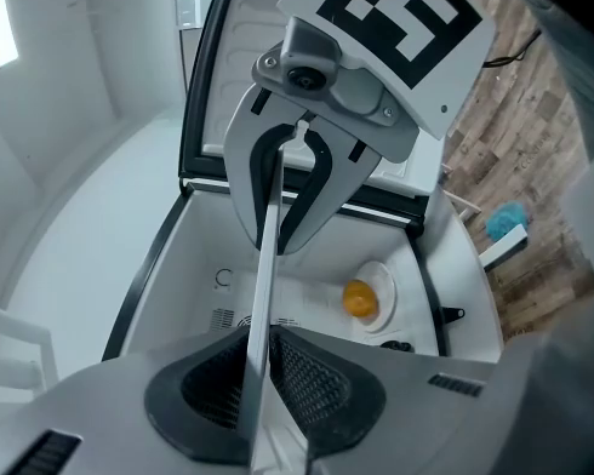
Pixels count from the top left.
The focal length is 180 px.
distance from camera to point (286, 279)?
457 mm.
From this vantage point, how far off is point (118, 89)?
1215 mm.
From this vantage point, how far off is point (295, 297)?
437 mm.
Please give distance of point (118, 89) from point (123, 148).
1290 mm.
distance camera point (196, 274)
326 mm.
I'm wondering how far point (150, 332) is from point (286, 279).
326 mm.
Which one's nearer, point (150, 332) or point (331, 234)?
Point (150, 332).
